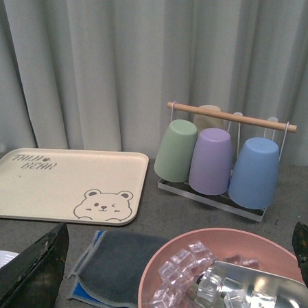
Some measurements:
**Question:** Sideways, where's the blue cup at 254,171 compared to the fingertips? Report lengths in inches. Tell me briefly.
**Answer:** 6 inches to the right.

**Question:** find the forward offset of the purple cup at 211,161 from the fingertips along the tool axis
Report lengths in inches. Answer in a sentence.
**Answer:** The purple cup at 211,161 is 13 inches ahead.

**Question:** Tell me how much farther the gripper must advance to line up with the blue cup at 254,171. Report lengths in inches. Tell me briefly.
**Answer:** Approximately 12 inches.

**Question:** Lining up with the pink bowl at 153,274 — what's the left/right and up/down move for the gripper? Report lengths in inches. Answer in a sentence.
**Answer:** Slide 0 inches to the left and 8 inches down.

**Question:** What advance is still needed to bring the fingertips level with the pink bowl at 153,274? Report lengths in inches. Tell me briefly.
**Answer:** Roughly 5 inches.

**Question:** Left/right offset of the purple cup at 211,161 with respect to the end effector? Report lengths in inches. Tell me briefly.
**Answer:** Looks like 4 inches to the right.

